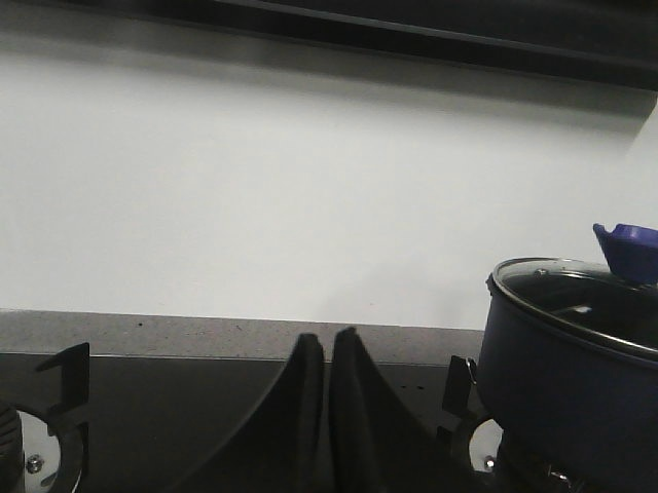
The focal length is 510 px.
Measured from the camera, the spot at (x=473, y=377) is 40cm away.
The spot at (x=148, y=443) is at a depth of 37cm.
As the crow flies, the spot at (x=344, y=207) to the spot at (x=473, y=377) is 23cm.
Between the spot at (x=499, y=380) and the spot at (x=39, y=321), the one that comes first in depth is the spot at (x=499, y=380).
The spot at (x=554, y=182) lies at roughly 59cm from the camera.
